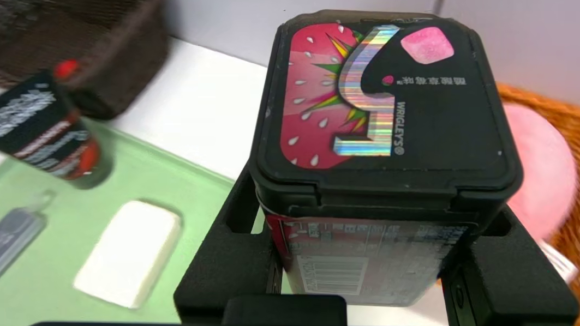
<question>Which image half, right or left, should the arm drop a lid in so it is on the other side from the part of the black gum box @ (387,166)?</question>
<answer>left</answer>
<question>Should a centred tool travel away from or towards the left side of the frame to grab the soap bar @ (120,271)?</question>
<answer>towards</answer>
<question>Does dragging the black gum box @ (387,166) rightward take it away from the middle of the image?</question>
<answer>yes</answer>
